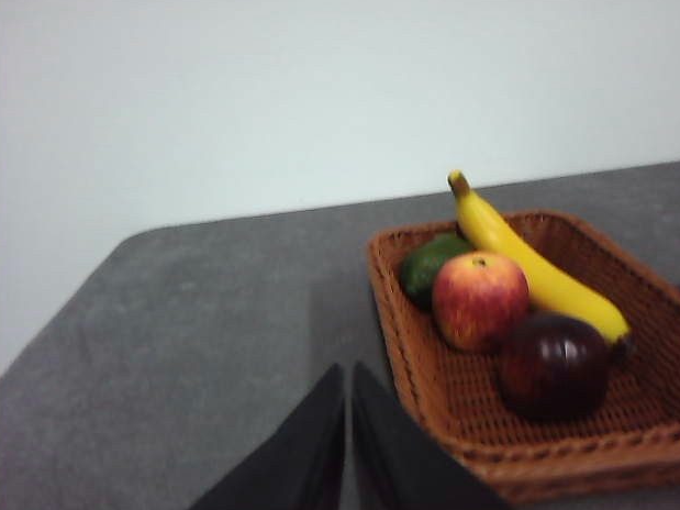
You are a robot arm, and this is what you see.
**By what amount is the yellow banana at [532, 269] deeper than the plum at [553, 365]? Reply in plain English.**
Relative to the camera, the yellow banana at [532, 269] is deeper than the plum at [553, 365] by 11.1 centimetres.

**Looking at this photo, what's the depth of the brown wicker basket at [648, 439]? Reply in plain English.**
The estimated depth of the brown wicker basket at [648, 439] from the camera is 21.8 centimetres.

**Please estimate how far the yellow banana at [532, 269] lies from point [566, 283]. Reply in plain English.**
The direct distance between the yellow banana at [532, 269] and point [566, 283] works out to 2.8 centimetres.

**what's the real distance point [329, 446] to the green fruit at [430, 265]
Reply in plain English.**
Point [329, 446] and the green fruit at [430, 265] are 32.8 centimetres apart.

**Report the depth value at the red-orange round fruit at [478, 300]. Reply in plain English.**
In this image, the depth of the red-orange round fruit at [478, 300] is roughly 33.9 centimetres.

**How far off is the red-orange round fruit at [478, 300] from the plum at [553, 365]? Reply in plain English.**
Measured in 3D, the distance from the plum at [553, 365] to the red-orange round fruit at [478, 300] is 7.4 centimetres.

